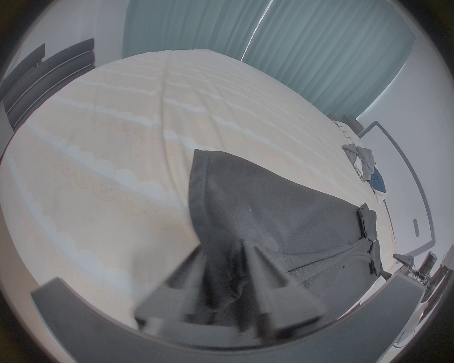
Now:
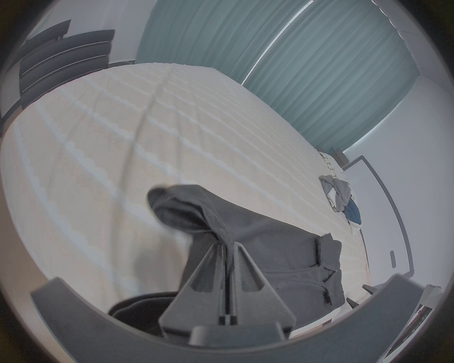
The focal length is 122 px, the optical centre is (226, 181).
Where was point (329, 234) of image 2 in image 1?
[365, 204]
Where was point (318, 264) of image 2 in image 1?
[364, 236]
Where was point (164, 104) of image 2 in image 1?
[177, 84]
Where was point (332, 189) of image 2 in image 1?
[357, 158]
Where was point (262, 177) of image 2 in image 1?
[302, 150]
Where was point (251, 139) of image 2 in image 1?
[277, 112]
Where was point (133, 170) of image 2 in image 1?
[168, 161]
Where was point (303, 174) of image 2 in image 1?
[330, 145]
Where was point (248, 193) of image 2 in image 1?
[298, 170]
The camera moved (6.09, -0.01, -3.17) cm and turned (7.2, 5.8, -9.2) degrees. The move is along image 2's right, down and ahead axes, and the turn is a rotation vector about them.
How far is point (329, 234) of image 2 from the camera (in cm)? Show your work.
Same point in image 1: (365, 204)
Lens distortion: too large to triangulate
Depth ~ 31.6 cm
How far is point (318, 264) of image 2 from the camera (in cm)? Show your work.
Same point in image 1: (364, 236)
Lens distortion: too large to triangulate
Depth ~ 21.4 cm
